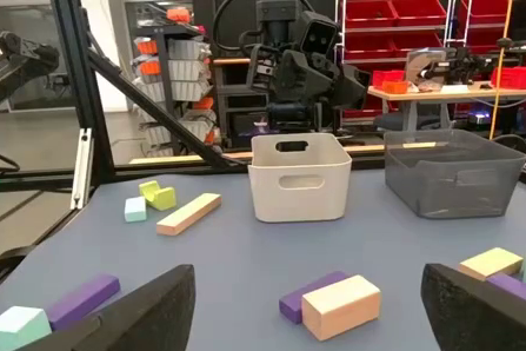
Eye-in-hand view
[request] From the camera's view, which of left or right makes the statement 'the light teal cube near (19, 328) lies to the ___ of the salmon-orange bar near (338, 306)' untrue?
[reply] right
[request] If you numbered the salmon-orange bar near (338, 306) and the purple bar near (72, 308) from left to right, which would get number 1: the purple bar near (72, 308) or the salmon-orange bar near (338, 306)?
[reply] the purple bar
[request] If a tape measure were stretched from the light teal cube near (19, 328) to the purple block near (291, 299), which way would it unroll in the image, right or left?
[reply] right
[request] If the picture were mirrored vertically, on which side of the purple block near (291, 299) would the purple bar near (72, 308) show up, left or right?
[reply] left
